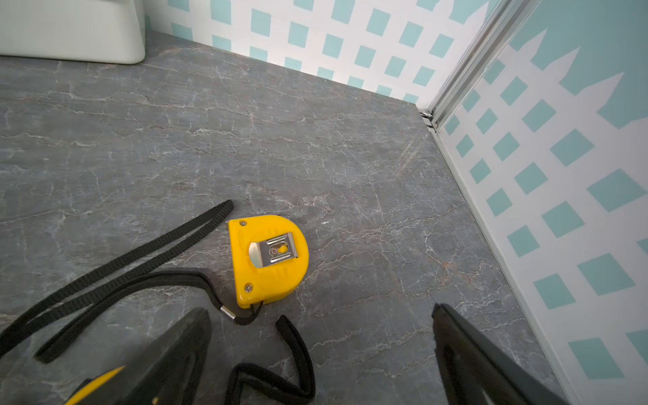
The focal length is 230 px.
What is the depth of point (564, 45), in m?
0.28
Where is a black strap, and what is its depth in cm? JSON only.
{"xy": [91, 297], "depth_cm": 13.7}
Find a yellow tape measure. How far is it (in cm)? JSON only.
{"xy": [266, 239], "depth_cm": 16.4}
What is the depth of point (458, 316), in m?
0.08
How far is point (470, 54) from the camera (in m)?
0.40
